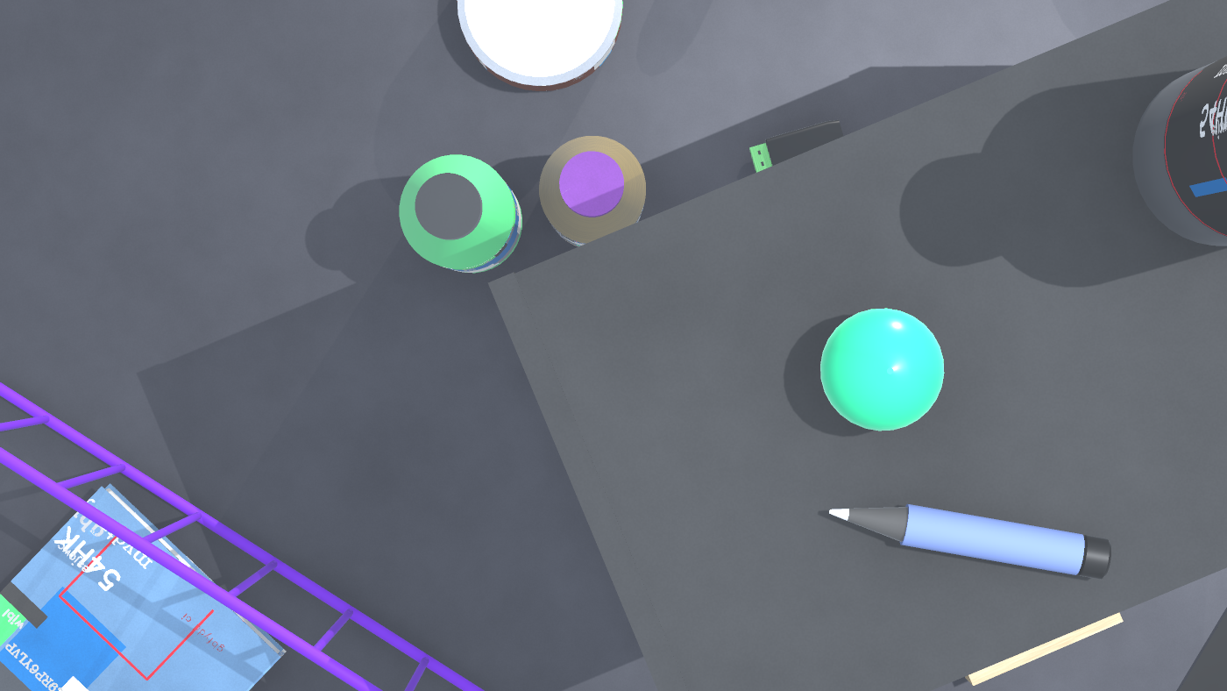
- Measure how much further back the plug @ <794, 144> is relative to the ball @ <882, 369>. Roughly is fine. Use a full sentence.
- The difference in camera distance, the plug @ <794, 144> minus the ball @ <882, 369>, is 44cm.
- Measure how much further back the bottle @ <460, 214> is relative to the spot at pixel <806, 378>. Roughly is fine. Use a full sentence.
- The difference in camera distance, the bottle @ <460, 214> minus the spot at pixel <806, 378>, is 25cm.
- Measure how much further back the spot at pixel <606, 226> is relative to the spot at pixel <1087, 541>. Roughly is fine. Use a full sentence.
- The difference in camera distance, the spot at pixel <606, 226> minus the spot at pixel <1087, 541>, is 31cm.
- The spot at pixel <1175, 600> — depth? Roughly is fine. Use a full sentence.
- The distance from the camera to the spot at pixel <1175, 600> is 112cm.
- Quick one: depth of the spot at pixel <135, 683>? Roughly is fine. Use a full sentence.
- The camera depth at the spot at pixel <135, 683> is 110cm.
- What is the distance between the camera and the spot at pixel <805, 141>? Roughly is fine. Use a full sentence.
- From the viewpoint of this photo, the spot at pixel <805, 141> is 111cm away.
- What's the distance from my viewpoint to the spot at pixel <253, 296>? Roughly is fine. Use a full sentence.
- Relative to the camera, the spot at pixel <253, 296> sits at a depth of 112cm.
